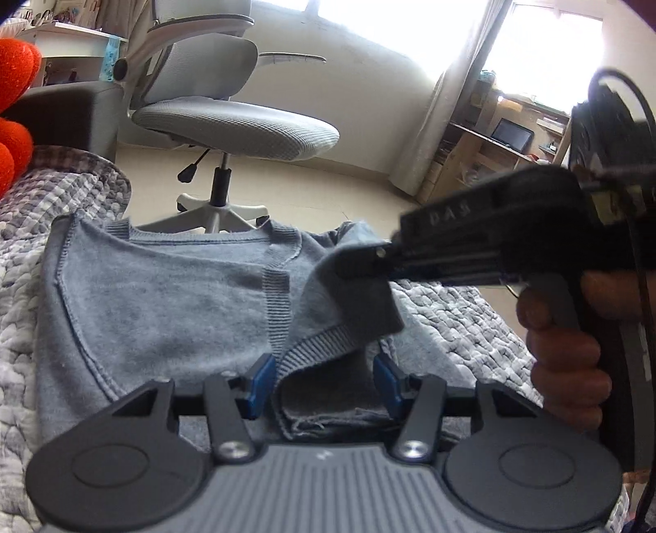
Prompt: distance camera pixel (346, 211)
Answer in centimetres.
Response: ~160.6 cm

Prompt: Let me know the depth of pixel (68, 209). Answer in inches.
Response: ~12.0 in

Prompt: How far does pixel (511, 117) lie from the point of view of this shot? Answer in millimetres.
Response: ~1766 mm

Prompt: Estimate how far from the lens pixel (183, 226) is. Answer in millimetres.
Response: ~828 mm

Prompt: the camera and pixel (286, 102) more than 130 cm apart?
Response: yes

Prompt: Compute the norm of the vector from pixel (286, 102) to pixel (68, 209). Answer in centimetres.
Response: ~181.3 cm

